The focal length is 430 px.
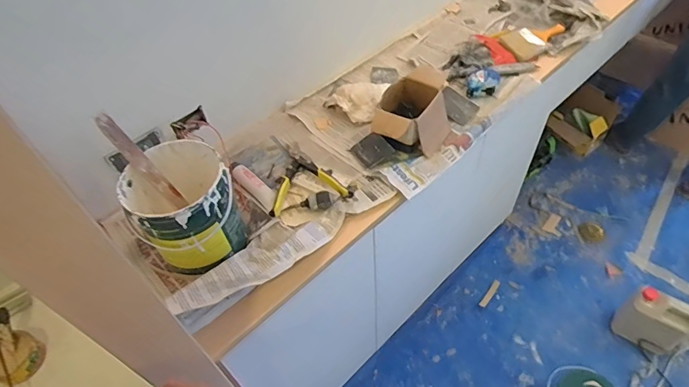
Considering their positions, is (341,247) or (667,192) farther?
(667,192)

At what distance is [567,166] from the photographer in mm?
2152

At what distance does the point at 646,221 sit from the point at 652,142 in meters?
0.601

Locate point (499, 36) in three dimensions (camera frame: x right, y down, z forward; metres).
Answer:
(0.456, -0.461, 1.276)

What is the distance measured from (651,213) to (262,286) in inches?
75.34

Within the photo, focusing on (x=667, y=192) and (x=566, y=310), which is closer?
(x=566, y=310)

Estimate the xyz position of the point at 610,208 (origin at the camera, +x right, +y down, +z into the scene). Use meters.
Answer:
(1.221, 0.069, 1.992)

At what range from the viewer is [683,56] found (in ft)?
5.675

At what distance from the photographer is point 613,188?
206.5 centimetres

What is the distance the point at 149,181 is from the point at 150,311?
9.96 inches

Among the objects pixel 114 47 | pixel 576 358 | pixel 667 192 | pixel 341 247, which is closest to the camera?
pixel 114 47

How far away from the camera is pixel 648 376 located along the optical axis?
1485 millimetres

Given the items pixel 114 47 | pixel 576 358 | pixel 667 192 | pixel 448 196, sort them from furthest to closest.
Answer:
1. pixel 667 192
2. pixel 576 358
3. pixel 448 196
4. pixel 114 47

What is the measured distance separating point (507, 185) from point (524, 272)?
447 millimetres

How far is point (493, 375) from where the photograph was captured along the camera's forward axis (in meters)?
1.526

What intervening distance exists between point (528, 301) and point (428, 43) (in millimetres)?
1065

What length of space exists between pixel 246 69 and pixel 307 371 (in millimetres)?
777

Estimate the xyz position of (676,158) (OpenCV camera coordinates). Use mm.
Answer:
(1694, -180, 2215)

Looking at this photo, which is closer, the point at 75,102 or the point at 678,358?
the point at 75,102

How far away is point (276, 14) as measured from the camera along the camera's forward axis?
106.9 cm

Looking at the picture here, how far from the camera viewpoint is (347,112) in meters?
1.078

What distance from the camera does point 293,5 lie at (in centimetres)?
118.2

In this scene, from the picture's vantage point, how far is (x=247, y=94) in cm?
109.8
